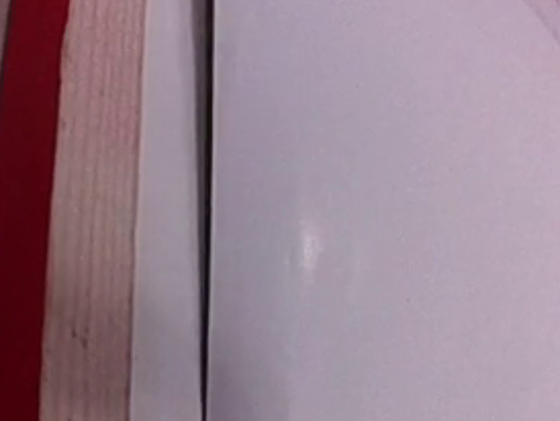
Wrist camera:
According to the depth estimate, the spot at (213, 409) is 0.137 m from the camera.
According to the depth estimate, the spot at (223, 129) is 0.156 m from the camera.
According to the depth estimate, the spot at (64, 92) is 0.107 m from the camera.
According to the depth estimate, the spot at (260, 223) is 0.159 m from the camera.
